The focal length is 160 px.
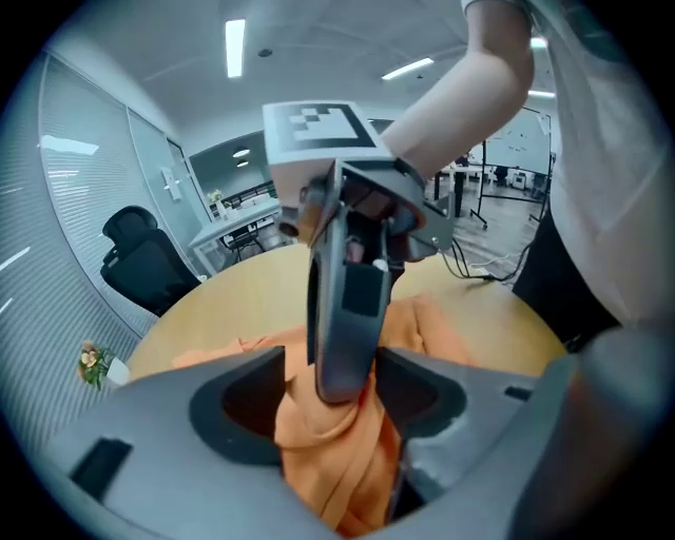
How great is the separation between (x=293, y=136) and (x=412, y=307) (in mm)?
227

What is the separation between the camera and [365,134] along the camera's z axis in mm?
95

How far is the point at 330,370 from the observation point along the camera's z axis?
0.085 meters

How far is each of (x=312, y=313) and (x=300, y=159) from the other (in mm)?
122

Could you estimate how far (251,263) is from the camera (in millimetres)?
500

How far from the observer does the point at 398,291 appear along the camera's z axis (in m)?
0.259

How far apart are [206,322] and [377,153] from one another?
445mm

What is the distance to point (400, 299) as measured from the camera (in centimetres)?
24.5

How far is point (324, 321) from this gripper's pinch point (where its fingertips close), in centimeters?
3.8

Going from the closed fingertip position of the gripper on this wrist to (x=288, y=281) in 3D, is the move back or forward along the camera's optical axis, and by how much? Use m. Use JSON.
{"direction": "forward", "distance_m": 0.253}

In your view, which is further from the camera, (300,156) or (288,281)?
(288,281)

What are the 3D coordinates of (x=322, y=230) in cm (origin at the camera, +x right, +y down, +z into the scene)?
(-0.8, -2.6, 10.4)

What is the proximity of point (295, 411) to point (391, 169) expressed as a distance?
222 millimetres

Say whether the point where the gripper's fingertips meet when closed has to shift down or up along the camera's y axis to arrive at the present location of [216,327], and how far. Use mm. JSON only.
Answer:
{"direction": "down", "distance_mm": 71}

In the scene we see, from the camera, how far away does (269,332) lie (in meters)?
0.251

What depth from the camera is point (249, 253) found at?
253.9 cm

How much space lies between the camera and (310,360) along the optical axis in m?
0.128

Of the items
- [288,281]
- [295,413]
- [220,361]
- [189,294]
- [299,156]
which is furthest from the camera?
[189,294]

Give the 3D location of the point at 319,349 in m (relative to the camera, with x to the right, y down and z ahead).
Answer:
(-0.009, 0.047, 0.089)

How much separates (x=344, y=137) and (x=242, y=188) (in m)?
4.352

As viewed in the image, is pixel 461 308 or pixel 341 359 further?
pixel 461 308

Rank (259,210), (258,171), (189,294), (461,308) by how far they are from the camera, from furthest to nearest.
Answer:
1. (258,171)
2. (259,210)
3. (189,294)
4. (461,308)

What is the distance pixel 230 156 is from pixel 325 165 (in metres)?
4.432

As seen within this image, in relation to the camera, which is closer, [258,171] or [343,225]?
[343,225]

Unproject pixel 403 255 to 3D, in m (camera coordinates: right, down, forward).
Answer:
(0.057, -0.012, 0.126)

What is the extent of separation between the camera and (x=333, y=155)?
85mm

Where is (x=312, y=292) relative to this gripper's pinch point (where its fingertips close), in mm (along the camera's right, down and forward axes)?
(-28, -33, 35)
